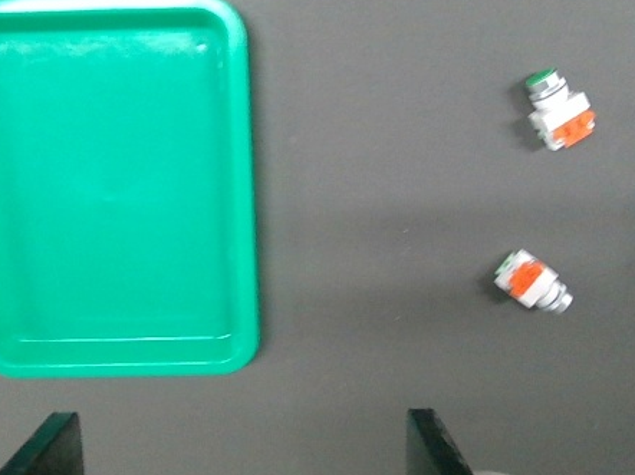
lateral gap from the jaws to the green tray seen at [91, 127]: left by 156 millimetres
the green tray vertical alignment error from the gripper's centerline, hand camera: up by 130 millimetres
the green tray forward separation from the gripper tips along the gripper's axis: 331 millimetres
